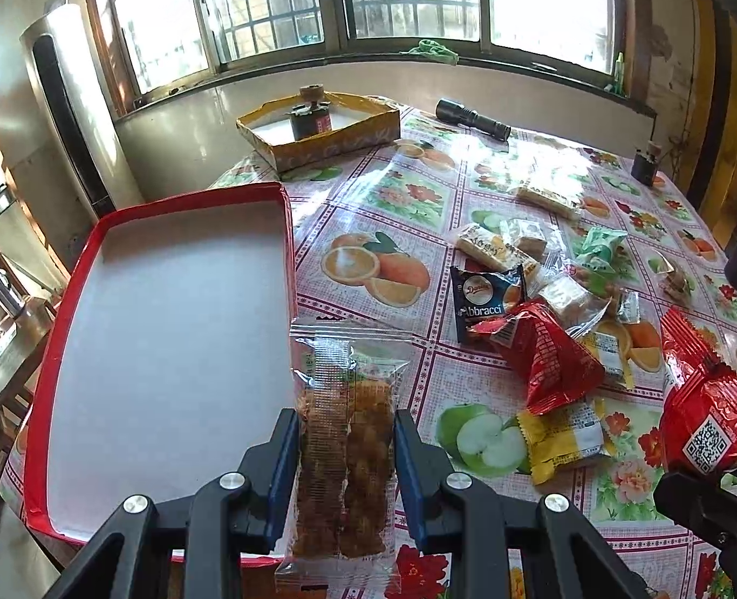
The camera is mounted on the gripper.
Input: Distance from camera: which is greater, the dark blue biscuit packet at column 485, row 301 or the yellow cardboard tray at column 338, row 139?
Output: The yellow cardboard tray
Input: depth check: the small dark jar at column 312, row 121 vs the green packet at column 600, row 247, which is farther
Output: The small dark jar
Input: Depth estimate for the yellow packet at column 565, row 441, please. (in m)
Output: Approximately 0.165 meters
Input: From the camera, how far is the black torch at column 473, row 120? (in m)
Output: Approximately 0.559 meters
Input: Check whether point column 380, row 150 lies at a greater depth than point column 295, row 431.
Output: Yes
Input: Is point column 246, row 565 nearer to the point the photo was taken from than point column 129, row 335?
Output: Yes
